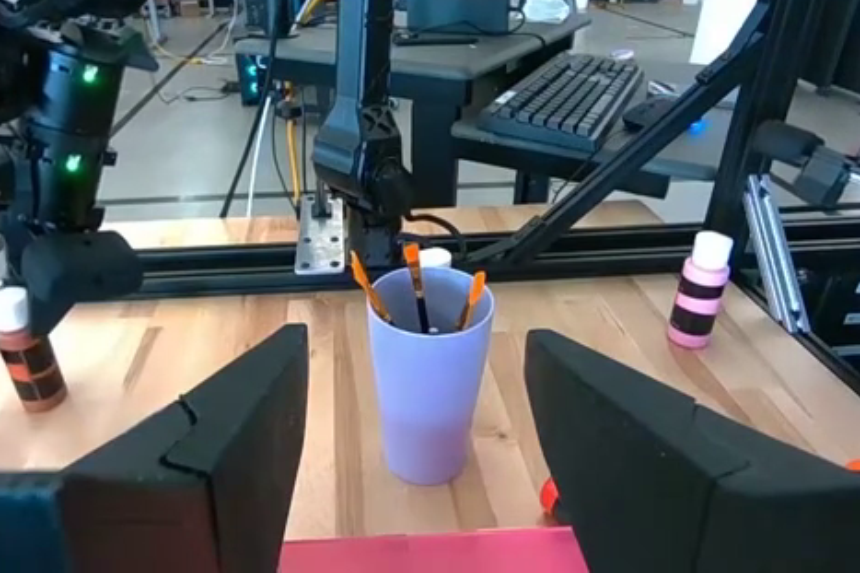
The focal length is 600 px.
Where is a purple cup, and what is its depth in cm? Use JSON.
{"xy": [430, 367], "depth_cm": 34.3}
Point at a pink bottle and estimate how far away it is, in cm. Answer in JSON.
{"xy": [704, 268], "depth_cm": 48.0}
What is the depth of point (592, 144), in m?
0.73
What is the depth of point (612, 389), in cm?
7.9
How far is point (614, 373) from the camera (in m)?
0.08
